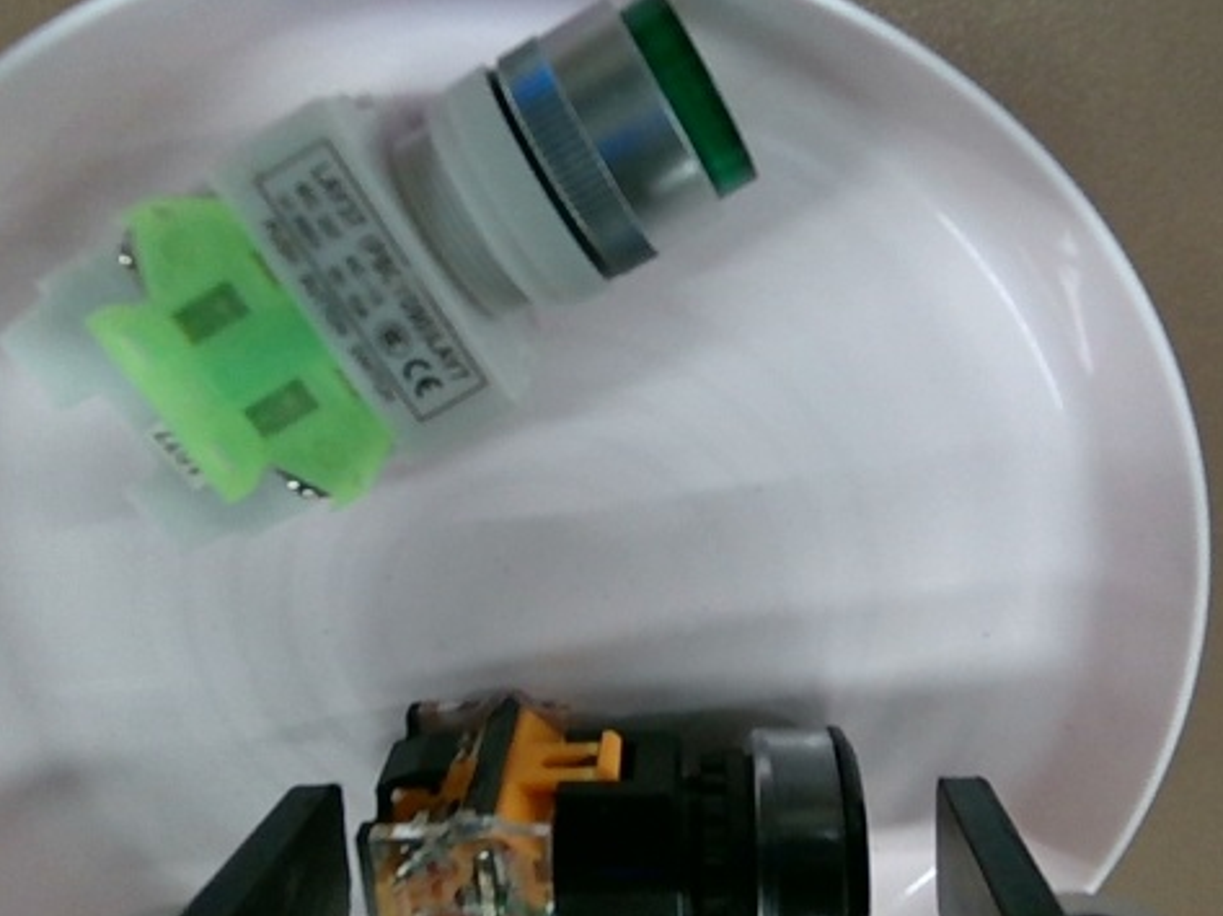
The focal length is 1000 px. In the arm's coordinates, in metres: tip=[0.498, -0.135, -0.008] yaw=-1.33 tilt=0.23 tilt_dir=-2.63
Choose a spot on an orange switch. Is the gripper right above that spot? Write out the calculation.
Orange switch: at (611, 865)
Where the gripper would land: (640, 798)
Offset right in the image ≈ -0.004 m
Offset up in the image ≈ 0.013 m, ignoring height (the point only appears below the landing spot because of the viewpoint)
Image right, in the arm's axes = (cos(yaw), sin(yaw)) = (cos(-1.33), sin(-1.33)) = (0.238, -0.971)
Image up, in the arm's axes = (-sin(yaw), cos(yaw)) = (0.971, 0.238)
Move = offset right · image right + offset up · image up = -0.004 · (0.238, -0.971) + 0.013 · (0.971, 0.238) = (0.012, 0.007) m
Target = tip + move = (0.498, -0.135) + (0.012, 0.007) = (0.510, -0.128) m
Distance to move = √(0.012² + 0.007²) = 0.014 m
Lined up (within 0.02 m)? 0.014 < 0.02, so yes
